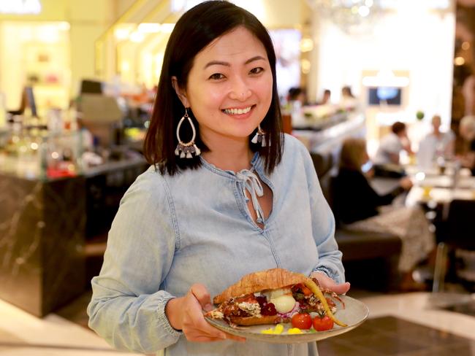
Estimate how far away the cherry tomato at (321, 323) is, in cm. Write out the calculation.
Edge pixels: (312, 323), (334, 323)
True size: about 3.8 cm
Size in pixels = 334 - 312 = 22 px
Focal length: about 730 px
Distance from the camera = focal length * true size / size in pixels = 730 * 3.8 / 22 = 126.1 cm
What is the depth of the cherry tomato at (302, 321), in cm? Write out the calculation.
Edge pixels: (290, 321), (312, 321)
True size: about 3.9 cm
Size in pixels = 312 - 290 = 22 px
Distance from the camera = focal length * true size / size in pixels = 730 * 3.9 / 22 = 129.4 cm
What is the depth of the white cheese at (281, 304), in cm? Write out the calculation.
Edge pixels: (270, 302), (296, 302)
True size: about 4.7 cm
Size in pixels = 296 - 270 = 26 px
Distance from the camera = focal length * true size / size in pixels = 730 * 4.7 / 26 = 132.0 cm
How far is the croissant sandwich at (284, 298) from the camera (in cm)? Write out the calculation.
Edge pixels: (205, 314), (337, 318)
True size: about 24.3 cm
Size in pixels = sqrt((337 - 205)^2 + (318 - 314)^2) = 132 px
Distance from the camera = focal length * true size / size in pixels = 730 * 24.3 / 132 = 134.4 cm
